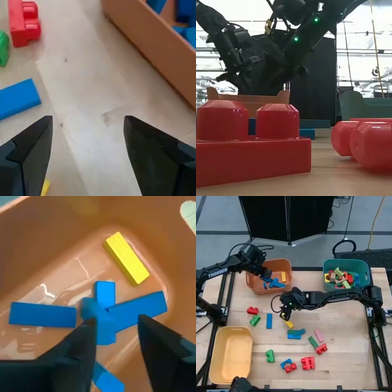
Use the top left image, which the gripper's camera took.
Operator: If the hand keeps moving straight where it points, how far until the fingertips are level with the red brick at pixel (22, 19)? Answer in a sentence.
Robot: Along where the gripper points, the separation between its tips and the red brick at pixel (22, 19) is 15.9 centimeters.
Operator: The red brick at pixel (22, 19): left or right of the hand? Answer in a sentence.
Robot: With the gripper as reference, the red brick at pixel (22, 19) sits to the left.
Operator: Estimate how much forward motion is left before the fingertips draw even with the orange bin at pixel (165, 65). Answer in a sentence.
Robot: The along-axis distance from the fingertips to the orange bin at pixel (165, 65) works out to 11.4 centimeters.
